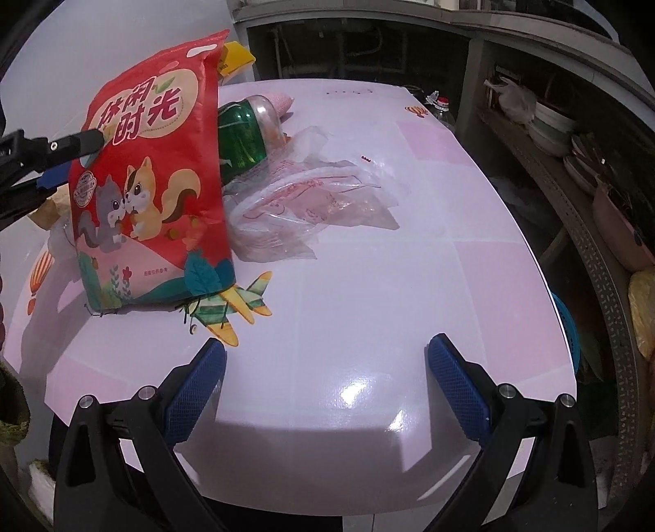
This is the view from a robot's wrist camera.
What's the straight distance from the point at (375, 283) over to the pink table at (368, 287), in cm? Reply in plain English.
The Euclidean distance from the point at (375, 283) to the pink table at (368, 287) measures 0.5 cm.

camera to the point at (483, 373) distance pls
Measure in cm. Reply in plain English.
The point at (483, 373) sits 7.3 cm from the camera.

From the camera's point of view, which is nearer: the point at (264, 78) or the point at (378, 461)? Reply in plain English.
Measured from the camera, the closer of the point at (264, 78) and the point at (378, 461) is the point at (378, 461).

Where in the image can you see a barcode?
I can't tell, because I don't see any barcode.

